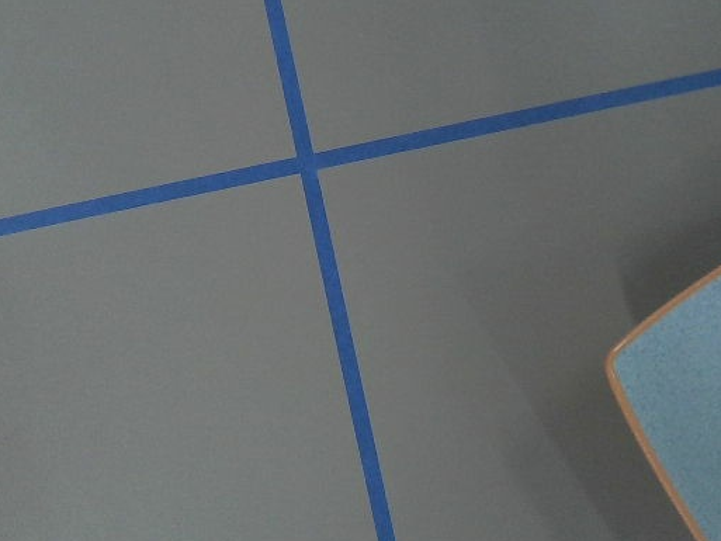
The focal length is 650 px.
In this picture, how far from the camera is pixel (x=491, y=330)? Report lengths in mm.
Answer:
392 mm
In this picture, how far from the camera is pixel (x=565, y=352)? Report lengths in mm.
Answer:
394 mm
In this picture, how far from the camera is pixel (x=495, y=412)? Report lengths in mm.
Answer:
391 mm
In this picture, how far from the camera is pixel (x=502, y=134)? Report lengths in mm.
Answer:
394 mm
In this picture, how far from the camera is pixel (x=151, y=522)? Report lengths in mm.
Answer:
380 mm
In this picture, how far from the camera is pixel (x=652, y=92)? Report lengths in mm.
Answer:
400 mm
